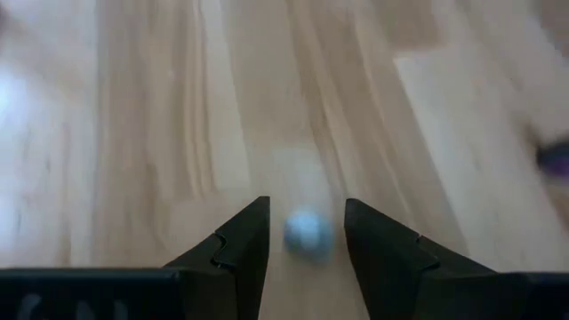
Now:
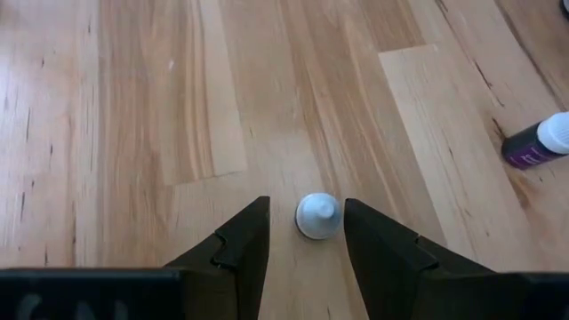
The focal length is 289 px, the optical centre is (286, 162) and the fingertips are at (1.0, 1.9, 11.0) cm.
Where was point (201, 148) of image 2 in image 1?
[200, 162]
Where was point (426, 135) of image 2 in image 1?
[448, 143]
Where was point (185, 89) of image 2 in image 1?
[184, 99]
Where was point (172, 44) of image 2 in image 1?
[172, 52]
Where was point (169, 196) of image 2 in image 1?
[166, 212]
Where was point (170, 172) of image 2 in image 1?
[168, 186]
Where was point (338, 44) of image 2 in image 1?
[348, 46]
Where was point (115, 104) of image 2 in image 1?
[112, 116]
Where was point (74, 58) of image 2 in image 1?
[73, 68]
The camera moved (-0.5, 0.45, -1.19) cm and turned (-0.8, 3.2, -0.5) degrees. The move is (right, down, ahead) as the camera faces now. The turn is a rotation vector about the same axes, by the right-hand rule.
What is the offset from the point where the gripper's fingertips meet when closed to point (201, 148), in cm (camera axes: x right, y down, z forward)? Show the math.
Same point in image 1: (200, 162)
Lens distortion: small
Without the rotation = (200, 162) rotated by (0.8, -3.2, 0.5) degrees = (182, 157)
Parallax in x = 182 − 201 = -19 px
Pixels from centre = 182 − 286 = -104 px
Depth = (focal length × move right − pixels from centre × move ahead) / parallax = (289 × (-0.5) − (-104) × (-1.19)) / (-19) = (-144.5 − 123.76) / (-19) = -268.26 / (-19) = 14.1 cm
Right of the camera = (x − centre x) × depth / focal length = (201 − 286) × 14.1 / 289 = -4.1 cm
Down from the camera = (y − centre y) × depth / focal length = (148 − 162) × 14.1 / 289 = -0.7 cm
Offset = (right, down, depth) − fingertips = (-4.1, -0.7, 14.1) − (1.0, 1.9, 11.0) = (-5.1, -2.6, 3.1) cm
Between the fingers? no
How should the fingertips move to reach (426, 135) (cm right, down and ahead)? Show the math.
Same point in image 1: (448, 143)
Lens distortion: small
Without the rotation = (448, 143) rotated by (0.8, -3.2, 0.5) degrees = (428, 141)
Parallax in y = 141 − 135 = 6 px, too small to triangulate
Depth ≈ 15.2 cm
Right of the camera = (x − centre x) × depth / focal length = (426 − 286) × 15.2 / 289 = 7.4 cm
Down from the camera = (y − centre y) × depth / focal length = (135 − 162) × 15.2 / 289 = -1.4 cm
Offset = (right, down, depth) − fingertips = (7.4, -1.4, 15.2) − (1.0, 1.9, 11.0) = (6.4, -3.3, 4.2) cm
Between the fingers? no
